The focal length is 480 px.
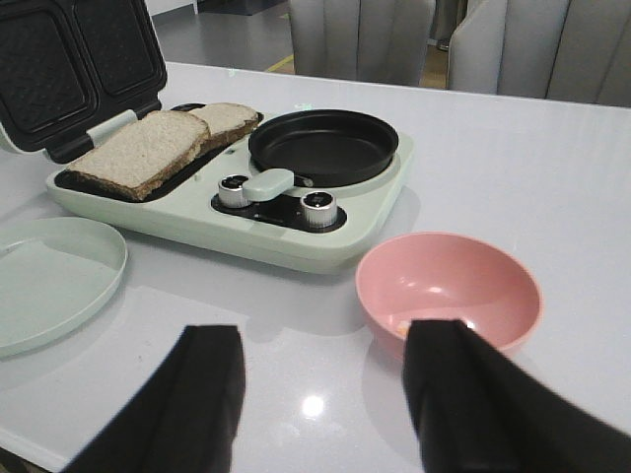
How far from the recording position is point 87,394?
35.7cm

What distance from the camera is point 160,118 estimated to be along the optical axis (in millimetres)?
559

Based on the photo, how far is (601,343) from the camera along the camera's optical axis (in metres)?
0.385

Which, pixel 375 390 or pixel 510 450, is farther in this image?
pixel 375 390

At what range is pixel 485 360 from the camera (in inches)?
3.47

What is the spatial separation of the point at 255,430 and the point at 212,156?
1.030 ft

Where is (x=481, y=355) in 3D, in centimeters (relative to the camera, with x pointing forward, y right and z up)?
(9.0, 3.1, -2.4)

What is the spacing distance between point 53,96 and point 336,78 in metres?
1.385

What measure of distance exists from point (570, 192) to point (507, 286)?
0.257 metres

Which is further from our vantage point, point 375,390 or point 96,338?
point 96,338

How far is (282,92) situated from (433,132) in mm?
305

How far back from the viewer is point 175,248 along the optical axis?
497 mm

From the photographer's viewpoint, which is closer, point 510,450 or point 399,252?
point 510,450

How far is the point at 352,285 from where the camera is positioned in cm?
44.7

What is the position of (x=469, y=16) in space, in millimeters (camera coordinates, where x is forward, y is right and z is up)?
(1170, 375, 500)

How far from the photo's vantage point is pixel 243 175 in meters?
0.459

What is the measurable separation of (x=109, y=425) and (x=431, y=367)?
0.056m

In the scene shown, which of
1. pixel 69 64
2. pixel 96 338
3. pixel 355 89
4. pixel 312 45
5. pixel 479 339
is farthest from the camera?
pixel 312 45

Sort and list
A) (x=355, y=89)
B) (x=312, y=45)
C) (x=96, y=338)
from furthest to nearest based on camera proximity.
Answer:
(x=312, y=45), (x=355, y=89), (x=96, y=338)

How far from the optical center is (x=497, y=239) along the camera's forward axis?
0.500 meters

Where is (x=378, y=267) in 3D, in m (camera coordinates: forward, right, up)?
(0.391, 0.053, -0.034)

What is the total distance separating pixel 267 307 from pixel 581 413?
36.6 cm

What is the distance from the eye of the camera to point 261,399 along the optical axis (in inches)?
13.79
